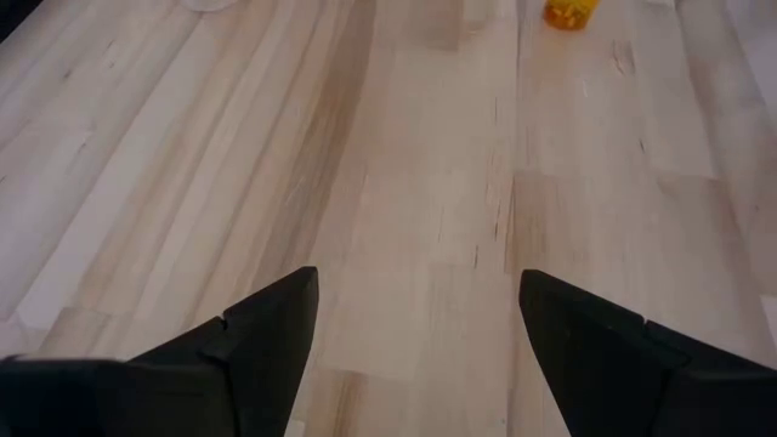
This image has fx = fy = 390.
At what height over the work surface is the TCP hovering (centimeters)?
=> 10.2
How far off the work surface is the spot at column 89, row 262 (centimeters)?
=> 0.0
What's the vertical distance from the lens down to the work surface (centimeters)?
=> 20.8
